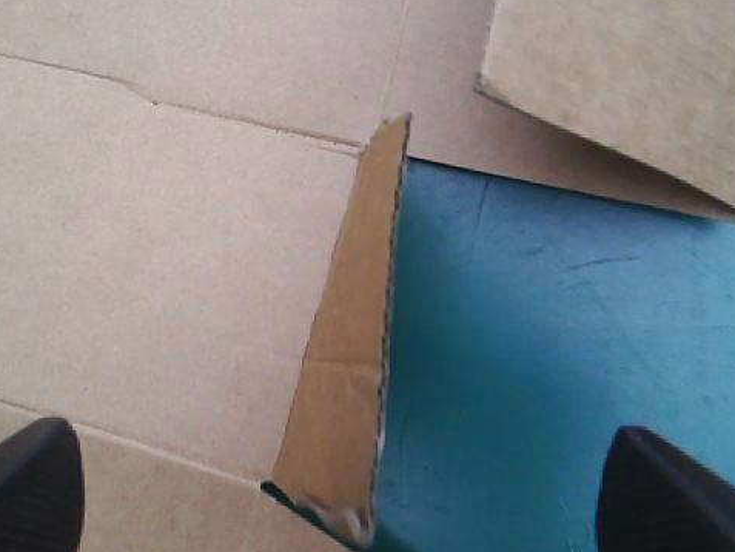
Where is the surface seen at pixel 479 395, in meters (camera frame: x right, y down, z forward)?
(0.032, 0.034, 0.220)

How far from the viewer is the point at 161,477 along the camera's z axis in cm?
23.1

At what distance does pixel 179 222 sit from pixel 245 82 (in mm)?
48

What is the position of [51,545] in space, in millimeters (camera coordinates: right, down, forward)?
(-45, 39, 108)

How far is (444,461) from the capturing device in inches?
8.67

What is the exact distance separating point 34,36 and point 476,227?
15.5 centimetres

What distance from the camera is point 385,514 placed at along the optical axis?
22.2 centimetres

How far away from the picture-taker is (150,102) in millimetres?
238

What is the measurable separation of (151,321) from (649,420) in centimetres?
14.7

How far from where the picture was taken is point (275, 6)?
234mm

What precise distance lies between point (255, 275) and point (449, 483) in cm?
8.4

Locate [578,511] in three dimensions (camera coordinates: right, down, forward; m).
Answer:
(0.058, 0.065, 0.214)

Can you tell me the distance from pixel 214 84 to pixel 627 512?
17.6 cm

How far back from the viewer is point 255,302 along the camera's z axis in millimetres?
230

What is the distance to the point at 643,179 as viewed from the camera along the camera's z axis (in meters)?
0.215

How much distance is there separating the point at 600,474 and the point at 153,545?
0.436 feet

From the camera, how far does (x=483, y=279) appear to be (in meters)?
0.221

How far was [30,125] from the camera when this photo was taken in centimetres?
24.3
